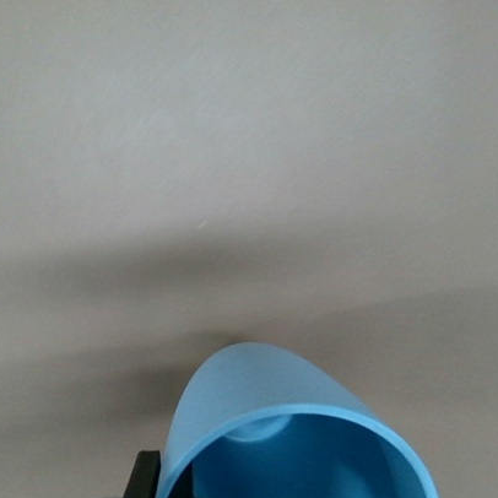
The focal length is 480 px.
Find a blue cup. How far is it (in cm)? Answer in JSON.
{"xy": [275, 438], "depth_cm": 23.7}
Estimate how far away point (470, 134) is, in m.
0.254
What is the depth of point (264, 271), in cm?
27.0
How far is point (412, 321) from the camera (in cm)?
27.9
